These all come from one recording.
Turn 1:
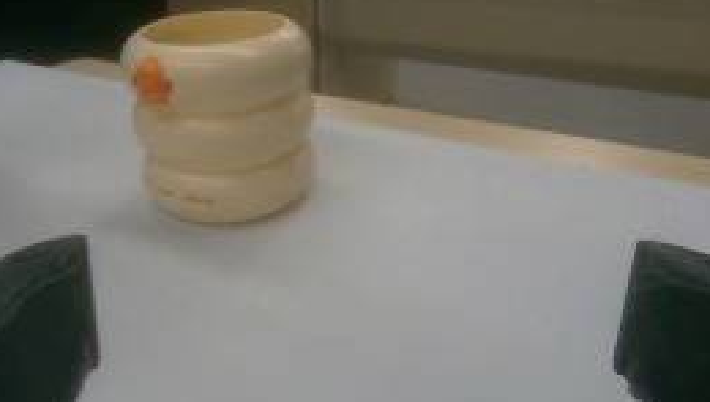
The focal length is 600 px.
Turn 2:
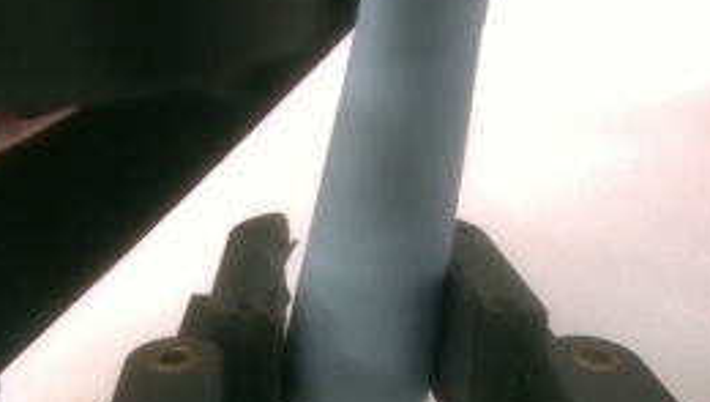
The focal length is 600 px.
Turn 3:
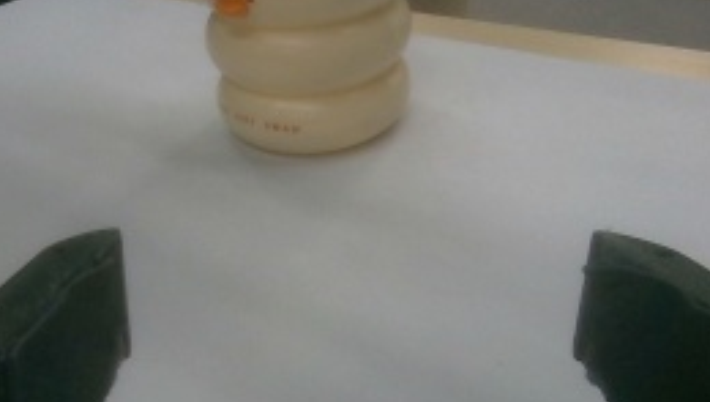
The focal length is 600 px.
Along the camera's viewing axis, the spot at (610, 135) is 12 inches out.
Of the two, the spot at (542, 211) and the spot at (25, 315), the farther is the spot at (542, 211).
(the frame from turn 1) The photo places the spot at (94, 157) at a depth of 16 inches.
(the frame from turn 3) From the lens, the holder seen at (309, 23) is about 10 inches away.
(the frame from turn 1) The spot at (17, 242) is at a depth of 12 inches.
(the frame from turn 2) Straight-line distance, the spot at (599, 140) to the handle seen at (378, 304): 7 inches.
